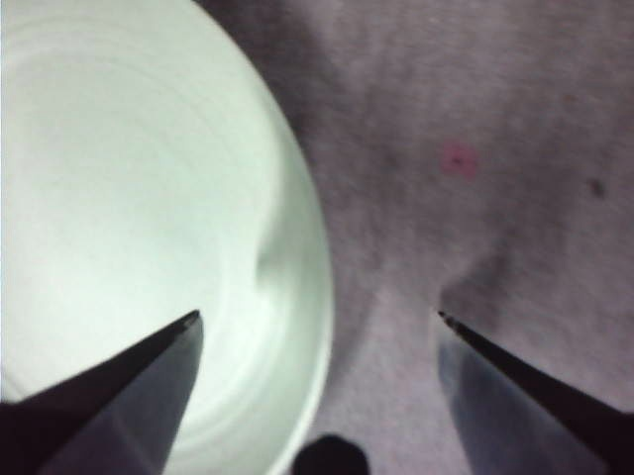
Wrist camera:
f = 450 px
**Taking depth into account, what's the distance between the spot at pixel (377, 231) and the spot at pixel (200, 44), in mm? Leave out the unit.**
86

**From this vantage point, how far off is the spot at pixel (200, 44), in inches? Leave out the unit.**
5.9

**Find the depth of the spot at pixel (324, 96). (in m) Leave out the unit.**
0.142

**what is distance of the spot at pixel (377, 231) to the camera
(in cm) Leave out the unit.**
14.5

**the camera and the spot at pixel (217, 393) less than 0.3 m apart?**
yes

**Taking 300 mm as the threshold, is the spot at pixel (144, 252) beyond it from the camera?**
no

